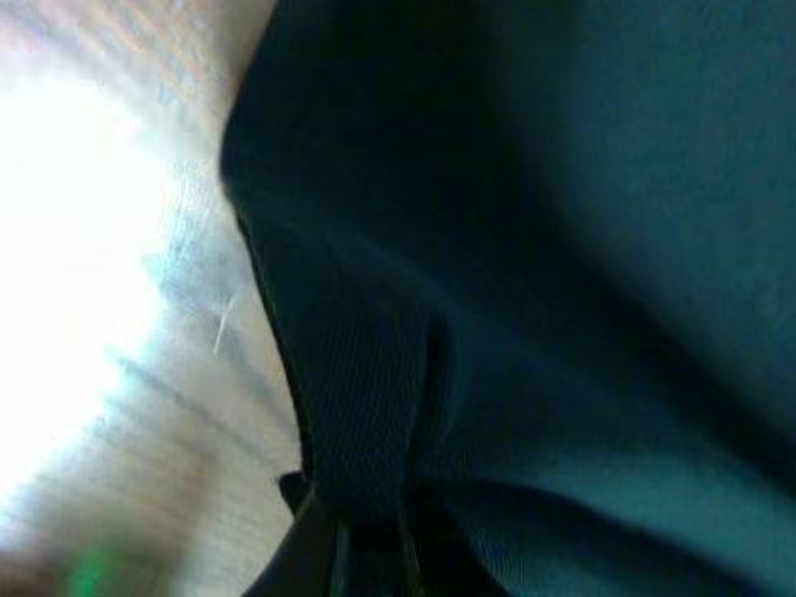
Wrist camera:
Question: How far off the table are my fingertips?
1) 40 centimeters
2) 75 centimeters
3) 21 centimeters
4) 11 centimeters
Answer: 4

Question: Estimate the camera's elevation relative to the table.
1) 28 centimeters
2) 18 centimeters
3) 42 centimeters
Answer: 2

